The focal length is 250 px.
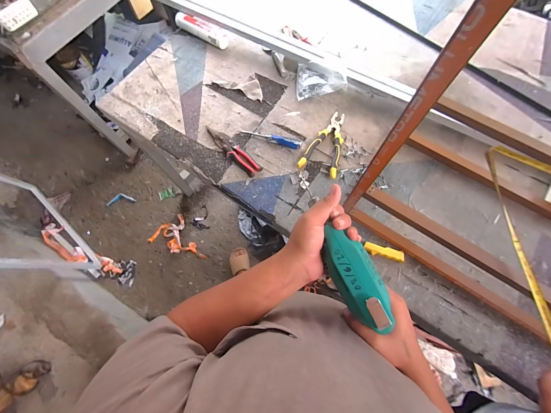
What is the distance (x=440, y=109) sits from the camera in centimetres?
64.7

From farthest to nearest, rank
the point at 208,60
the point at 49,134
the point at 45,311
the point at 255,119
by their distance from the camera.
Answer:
the point at 49,134 → the point at 45,311 → the point at 208,60 → the point at 255,119

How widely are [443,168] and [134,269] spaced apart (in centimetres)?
154.8

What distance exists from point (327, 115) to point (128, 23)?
74.25 inches

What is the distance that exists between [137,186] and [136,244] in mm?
374

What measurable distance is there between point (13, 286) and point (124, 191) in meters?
0.681

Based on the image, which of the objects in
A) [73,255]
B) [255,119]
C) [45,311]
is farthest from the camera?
[73,255]

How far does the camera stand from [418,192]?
72.0 centimetres

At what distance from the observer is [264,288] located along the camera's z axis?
34.7cm

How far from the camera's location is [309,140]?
78.5 cm

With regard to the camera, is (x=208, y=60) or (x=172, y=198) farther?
(x=172, y=198)

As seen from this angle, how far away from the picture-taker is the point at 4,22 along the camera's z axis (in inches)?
34.42

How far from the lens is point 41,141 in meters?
1.730

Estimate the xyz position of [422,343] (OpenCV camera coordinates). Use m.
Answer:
(0.758, 0.709, 1.293)

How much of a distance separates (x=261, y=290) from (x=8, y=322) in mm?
1455

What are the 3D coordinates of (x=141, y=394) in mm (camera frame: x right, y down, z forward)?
(-98, 138, 183)

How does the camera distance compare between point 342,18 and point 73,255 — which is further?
point 73,255

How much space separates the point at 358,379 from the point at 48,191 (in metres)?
1.982

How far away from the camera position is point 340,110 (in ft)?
2.707

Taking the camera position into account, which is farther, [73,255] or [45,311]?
[73,255]

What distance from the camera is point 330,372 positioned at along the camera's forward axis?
0.248 meters

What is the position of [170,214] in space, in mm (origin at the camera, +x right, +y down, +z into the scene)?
(-643, 47, 1537)

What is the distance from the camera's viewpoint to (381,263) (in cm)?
66.1
